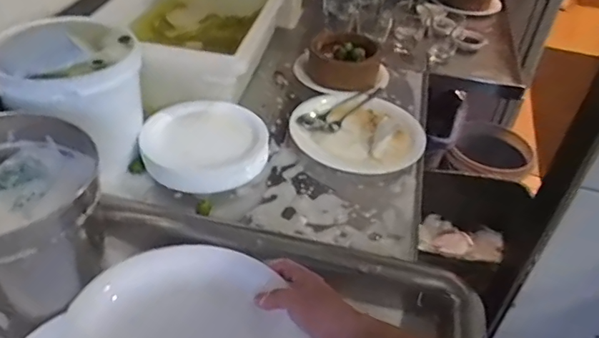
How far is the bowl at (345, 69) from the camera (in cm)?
99.8
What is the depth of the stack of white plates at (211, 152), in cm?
77.1
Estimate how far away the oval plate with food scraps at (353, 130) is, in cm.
86.4
